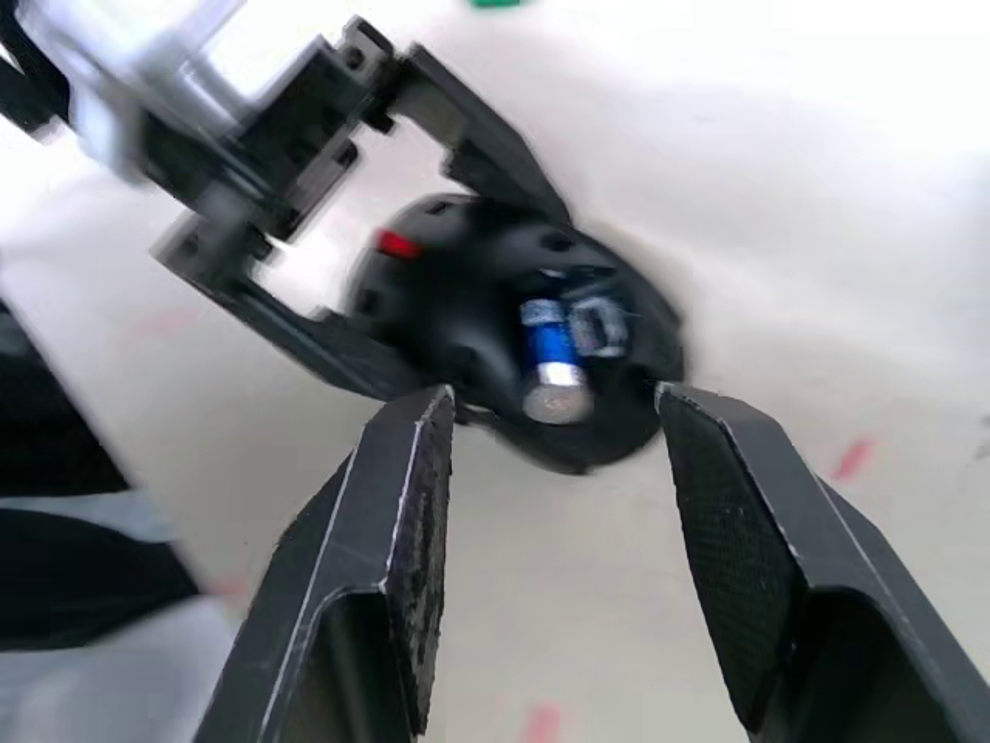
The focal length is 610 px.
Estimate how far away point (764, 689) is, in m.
0.063
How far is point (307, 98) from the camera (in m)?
0.135
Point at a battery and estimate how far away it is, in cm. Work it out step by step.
Location: (559, 395)
Edges: (554, 300), (558, 422)
Size in the image = √((558 - 554)² + (422 - 300)²) = 122 px
Real size ≈ 3.1 cm
Depth = focal length · real size / size in the image = 610 · 3.1 / 122 = 15.5 cm
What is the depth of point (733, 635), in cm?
7.0
